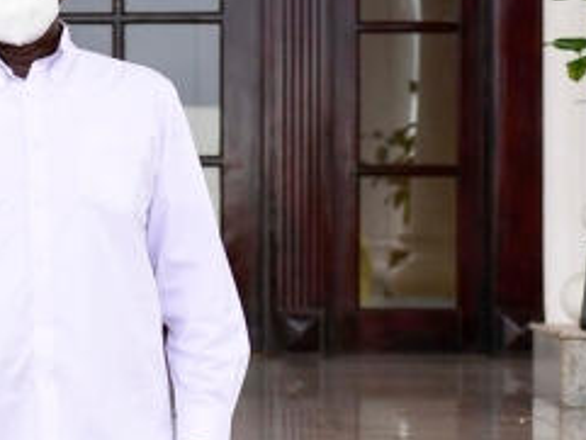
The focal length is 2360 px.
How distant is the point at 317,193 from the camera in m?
8.67

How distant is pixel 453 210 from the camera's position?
8.77 meters

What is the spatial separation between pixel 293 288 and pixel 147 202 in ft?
19.0

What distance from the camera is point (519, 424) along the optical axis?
5956 mm

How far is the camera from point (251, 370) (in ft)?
25.8

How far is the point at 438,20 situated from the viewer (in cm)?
875

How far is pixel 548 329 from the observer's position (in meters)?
6.83

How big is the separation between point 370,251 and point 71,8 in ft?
4.69

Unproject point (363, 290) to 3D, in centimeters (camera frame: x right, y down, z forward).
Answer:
(26, 26, 875)

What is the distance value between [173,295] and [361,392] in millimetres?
4112

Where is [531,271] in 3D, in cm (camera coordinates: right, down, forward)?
(87, 19, 870)

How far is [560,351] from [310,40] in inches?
94.8

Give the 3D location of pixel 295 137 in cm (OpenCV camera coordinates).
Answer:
(1, -30, 864)

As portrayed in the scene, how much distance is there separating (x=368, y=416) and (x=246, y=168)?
2.63m

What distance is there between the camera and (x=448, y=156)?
8.78 m

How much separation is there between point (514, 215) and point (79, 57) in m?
5.87

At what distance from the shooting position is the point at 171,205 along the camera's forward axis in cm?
291

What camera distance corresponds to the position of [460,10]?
28.6 feet
